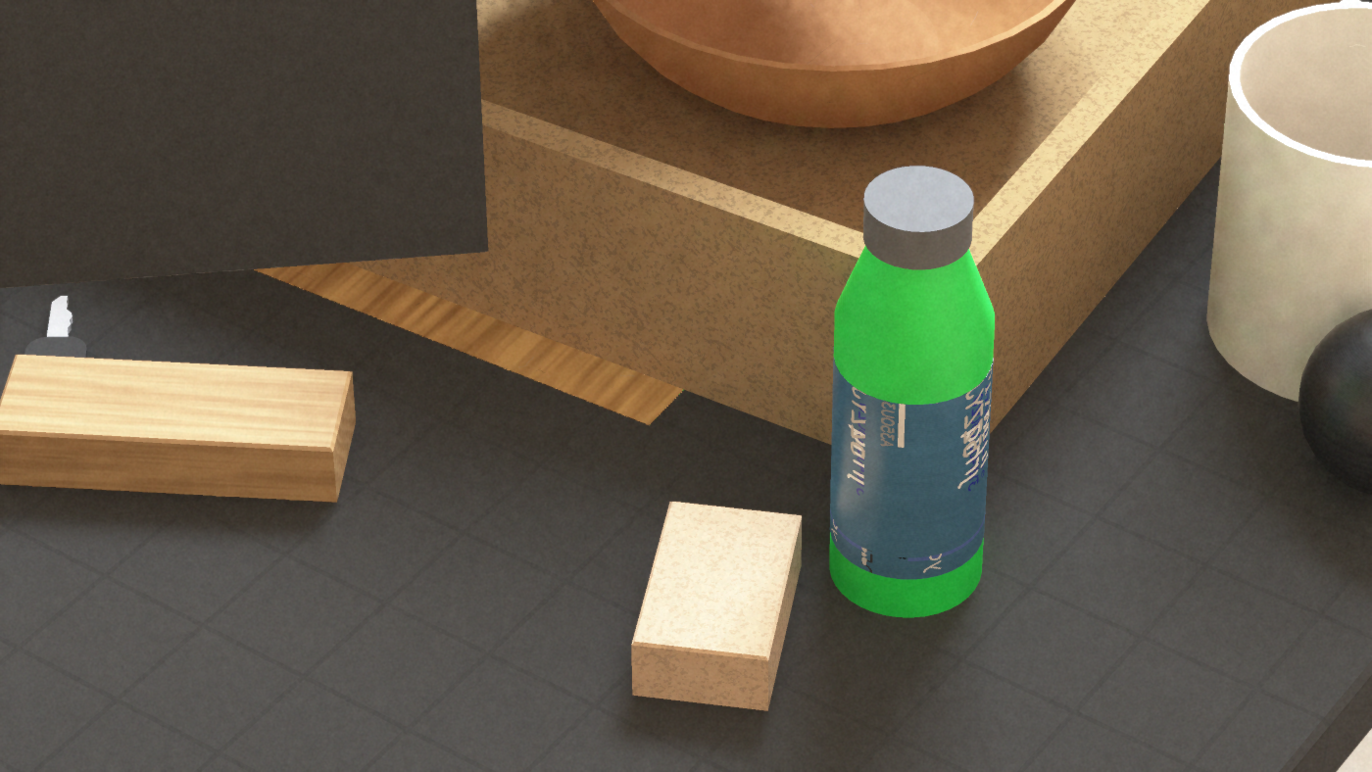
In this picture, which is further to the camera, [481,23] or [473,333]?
[481,23]

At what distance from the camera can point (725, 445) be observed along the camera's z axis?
125.7cm

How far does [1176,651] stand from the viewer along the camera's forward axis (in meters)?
1.185

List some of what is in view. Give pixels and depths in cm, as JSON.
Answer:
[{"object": "mug", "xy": [1294, 192], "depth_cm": 122.5}, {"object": "box", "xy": [717, 605], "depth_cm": 117.0}]

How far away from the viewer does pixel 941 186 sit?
1.132 meters

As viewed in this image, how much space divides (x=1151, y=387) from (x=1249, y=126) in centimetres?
9.4

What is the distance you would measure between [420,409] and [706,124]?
0.168m

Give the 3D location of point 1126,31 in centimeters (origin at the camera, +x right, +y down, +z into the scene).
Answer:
(15.1, -12.2, 141.9)

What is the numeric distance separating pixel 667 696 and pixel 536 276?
0.172 meters

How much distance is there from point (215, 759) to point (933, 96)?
33.9cm

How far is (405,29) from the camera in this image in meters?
1.063

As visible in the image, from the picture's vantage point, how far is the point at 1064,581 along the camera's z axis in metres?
1.208

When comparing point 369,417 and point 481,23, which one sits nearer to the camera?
point 369,417

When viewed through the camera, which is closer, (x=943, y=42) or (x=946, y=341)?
(x=946, y=341)

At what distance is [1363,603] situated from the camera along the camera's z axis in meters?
1.200

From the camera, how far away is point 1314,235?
1.230m

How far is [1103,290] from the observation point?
1309 millimetres

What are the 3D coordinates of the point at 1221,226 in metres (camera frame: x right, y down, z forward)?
(0.164, -0.049, 1.267)
